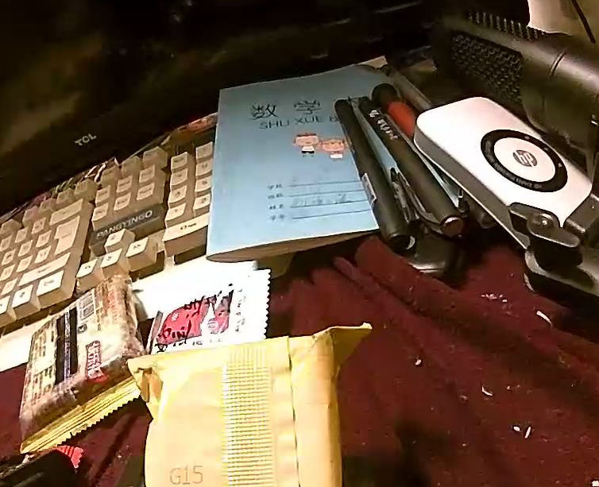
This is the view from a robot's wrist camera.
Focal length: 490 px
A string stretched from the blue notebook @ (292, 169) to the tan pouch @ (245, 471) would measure 19.5 centimeters.
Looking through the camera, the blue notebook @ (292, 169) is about 26.8 centimeters away.
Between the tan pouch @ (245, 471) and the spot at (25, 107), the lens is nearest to the tan pouch @ (245, 471).
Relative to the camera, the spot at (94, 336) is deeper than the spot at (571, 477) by 10.9 centimeters.
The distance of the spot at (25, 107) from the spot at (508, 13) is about 37.5 centimeters.
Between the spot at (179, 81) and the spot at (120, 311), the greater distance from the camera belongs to the spot at (179, 81).
